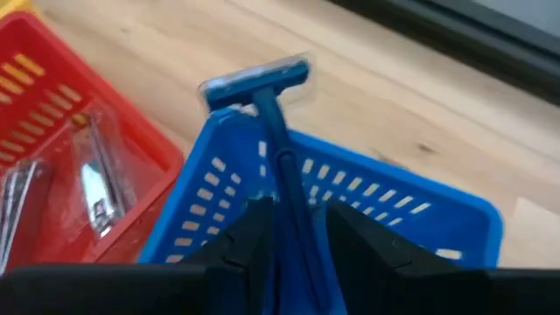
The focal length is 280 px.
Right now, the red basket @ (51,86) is 6 inches from the gripper tips.
